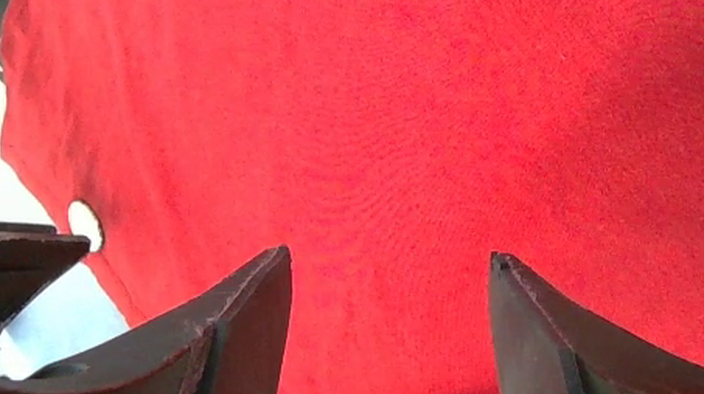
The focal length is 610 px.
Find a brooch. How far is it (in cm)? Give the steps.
Position in the image: (86, 225)
Endpoints: (72, 202), (97, 252)
Size in pixels = √((97 − 72)² + (252 − 202)²) = 56 px
Actual size ≈ 4.4 cm
Distance = focal length × actual size ÷ size in pixels = 610 × 4.4 ÷ 56 = 47.9 cm
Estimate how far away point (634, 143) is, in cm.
20.8
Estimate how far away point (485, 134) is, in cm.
24.3
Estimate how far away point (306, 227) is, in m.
0.325
